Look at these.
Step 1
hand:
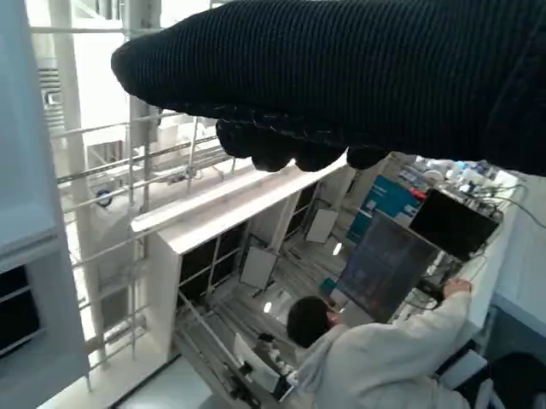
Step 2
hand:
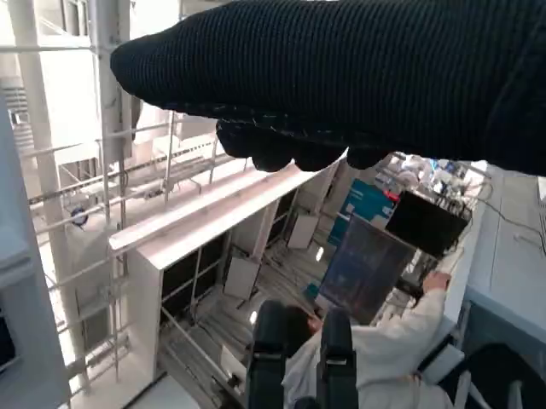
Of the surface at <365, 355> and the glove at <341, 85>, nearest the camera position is the glove at <341, 85>.
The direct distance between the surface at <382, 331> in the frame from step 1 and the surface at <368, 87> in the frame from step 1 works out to 0.97m.
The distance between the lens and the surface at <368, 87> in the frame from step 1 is 0.06m.
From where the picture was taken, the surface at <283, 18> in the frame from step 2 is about 0.06m away.
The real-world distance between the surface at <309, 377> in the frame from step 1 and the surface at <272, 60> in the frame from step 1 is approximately 1.09m.
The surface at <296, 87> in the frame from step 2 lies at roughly 0.07m from the camera.
